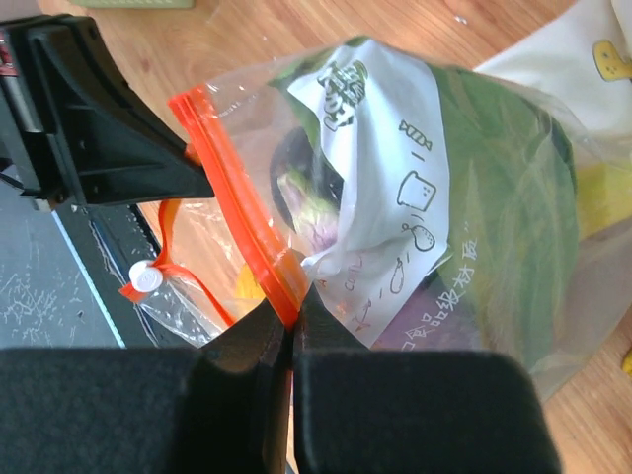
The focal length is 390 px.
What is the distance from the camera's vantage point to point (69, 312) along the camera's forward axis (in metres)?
0.52

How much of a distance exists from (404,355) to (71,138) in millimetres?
242

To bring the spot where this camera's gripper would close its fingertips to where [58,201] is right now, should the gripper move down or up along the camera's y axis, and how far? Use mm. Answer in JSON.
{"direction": "up", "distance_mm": 39}

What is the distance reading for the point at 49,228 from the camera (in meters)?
0.53

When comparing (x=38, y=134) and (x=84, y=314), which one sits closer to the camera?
(x=38, y=134)

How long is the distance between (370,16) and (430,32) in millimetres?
51

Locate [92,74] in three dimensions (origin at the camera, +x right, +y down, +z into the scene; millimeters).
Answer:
(-124, -89, 213)

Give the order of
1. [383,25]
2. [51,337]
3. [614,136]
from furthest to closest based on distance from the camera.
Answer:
[51,337] → [383,25] → [614,136]

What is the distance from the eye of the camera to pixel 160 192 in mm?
250

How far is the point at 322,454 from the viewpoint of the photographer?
28 mm

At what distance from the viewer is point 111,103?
0.712 ft

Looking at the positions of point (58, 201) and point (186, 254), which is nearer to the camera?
point (58, 201)

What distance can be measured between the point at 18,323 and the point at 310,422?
2.406 ft

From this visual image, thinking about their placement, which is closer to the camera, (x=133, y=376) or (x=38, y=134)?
(x=133, y=376)

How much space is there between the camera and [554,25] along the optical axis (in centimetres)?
20.5

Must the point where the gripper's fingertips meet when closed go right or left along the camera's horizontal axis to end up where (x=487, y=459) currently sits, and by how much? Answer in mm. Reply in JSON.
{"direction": "right", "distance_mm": 19}

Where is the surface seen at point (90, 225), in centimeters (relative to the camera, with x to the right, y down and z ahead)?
(-28.4, -1.1, 48.5)

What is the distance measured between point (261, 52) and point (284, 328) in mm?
320

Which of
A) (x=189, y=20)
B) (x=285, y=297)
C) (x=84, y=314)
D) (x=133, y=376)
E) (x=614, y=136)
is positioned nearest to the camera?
(x=133, y=376)

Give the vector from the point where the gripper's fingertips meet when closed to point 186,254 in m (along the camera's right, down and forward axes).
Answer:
(-0.129, 0.002, 0.262)

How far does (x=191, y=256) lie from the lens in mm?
408

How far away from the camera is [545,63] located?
0.21m

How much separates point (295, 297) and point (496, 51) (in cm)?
24.2

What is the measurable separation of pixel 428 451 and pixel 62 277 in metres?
0.61

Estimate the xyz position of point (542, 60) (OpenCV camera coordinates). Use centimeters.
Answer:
(12.7, -9.6, 21.1)

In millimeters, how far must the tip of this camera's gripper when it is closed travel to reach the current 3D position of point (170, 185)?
140

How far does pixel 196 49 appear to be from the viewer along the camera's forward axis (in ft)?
1.27
